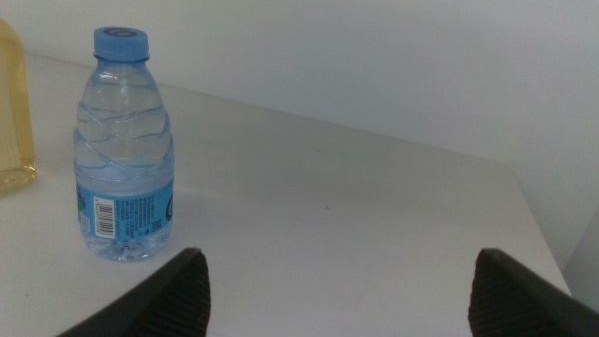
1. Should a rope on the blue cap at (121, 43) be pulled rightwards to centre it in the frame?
Yes
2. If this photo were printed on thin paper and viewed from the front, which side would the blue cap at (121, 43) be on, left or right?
Left
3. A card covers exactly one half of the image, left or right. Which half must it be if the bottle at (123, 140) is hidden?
Left
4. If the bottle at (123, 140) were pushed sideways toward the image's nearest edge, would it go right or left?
Left
